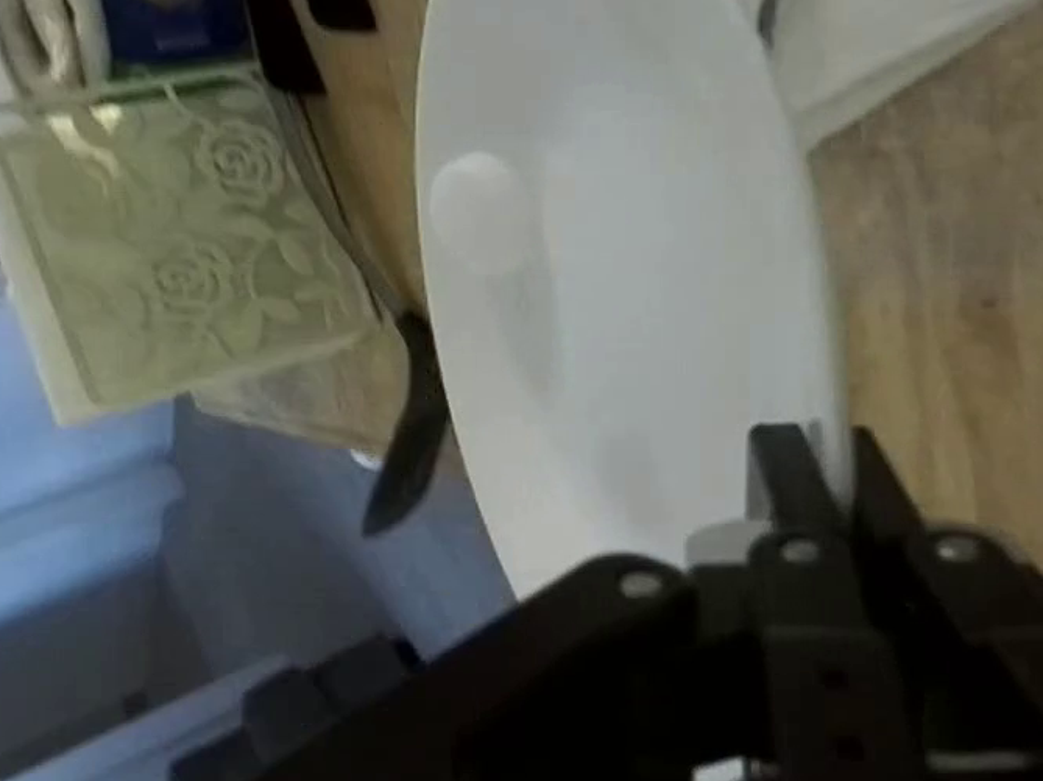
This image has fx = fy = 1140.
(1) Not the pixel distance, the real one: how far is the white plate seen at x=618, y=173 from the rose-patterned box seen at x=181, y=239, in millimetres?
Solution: From the white plate seen at x=618, y=173 to the rose-patterned box seen at x=181, y=239 it is 443 millimetres.
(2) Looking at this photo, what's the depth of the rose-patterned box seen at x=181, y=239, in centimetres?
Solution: Looking through the camera, the rose-patterned box seen at x=181, y=239 is about 58.8 centimetres away.
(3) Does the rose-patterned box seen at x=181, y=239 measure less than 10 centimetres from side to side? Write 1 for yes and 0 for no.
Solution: 0
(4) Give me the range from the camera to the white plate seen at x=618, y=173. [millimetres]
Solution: Along the camera's viewing axis, the white plate seen at x=618, y=173 is 206 millimetres out.
